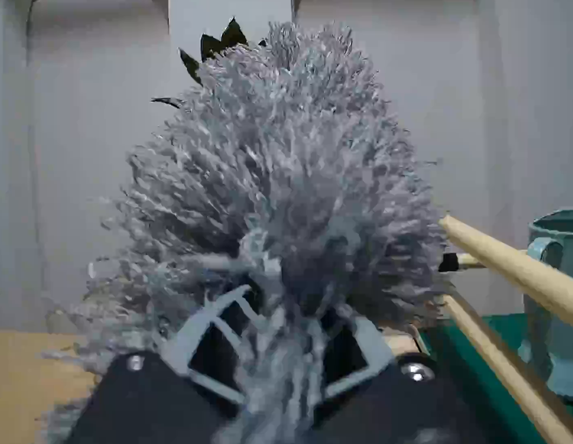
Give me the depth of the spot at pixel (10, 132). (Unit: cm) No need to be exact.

161 cm

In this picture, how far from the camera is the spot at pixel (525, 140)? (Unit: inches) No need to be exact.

56 in

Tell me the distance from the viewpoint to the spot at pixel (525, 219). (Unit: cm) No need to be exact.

147 cm

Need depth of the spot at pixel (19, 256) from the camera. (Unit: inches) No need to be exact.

66 in

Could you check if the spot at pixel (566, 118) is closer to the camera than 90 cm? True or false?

False

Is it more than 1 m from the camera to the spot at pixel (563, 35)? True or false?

True

